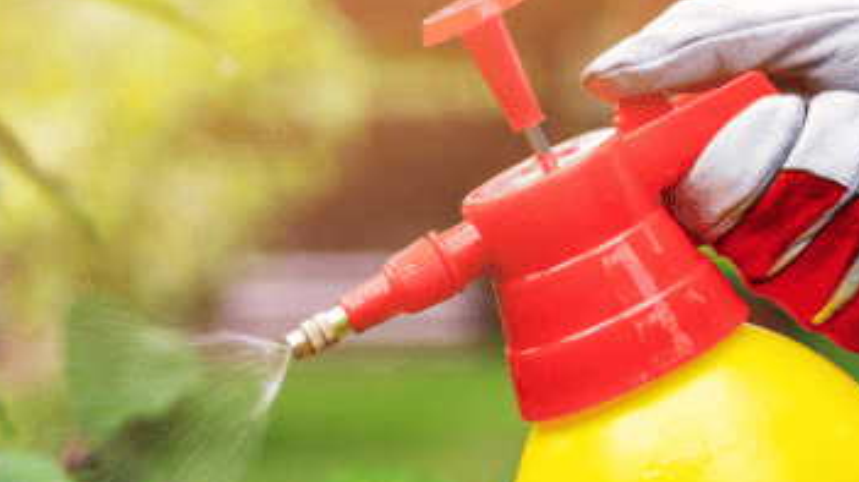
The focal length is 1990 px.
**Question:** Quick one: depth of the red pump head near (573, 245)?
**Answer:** Approximately 61.4 cm

